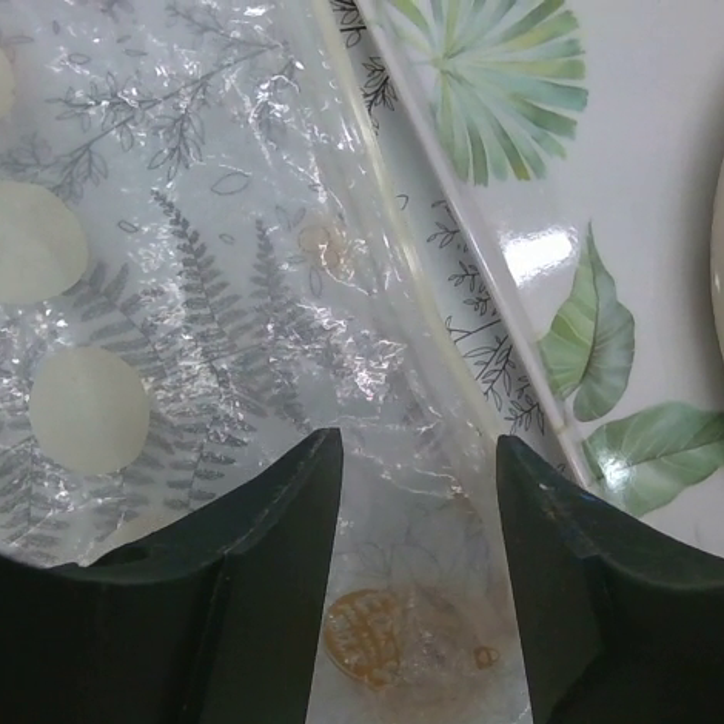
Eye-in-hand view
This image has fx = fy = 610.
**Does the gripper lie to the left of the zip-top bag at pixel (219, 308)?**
No

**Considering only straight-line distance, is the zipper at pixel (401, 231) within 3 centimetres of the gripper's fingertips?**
No

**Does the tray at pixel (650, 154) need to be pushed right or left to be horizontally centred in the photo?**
left

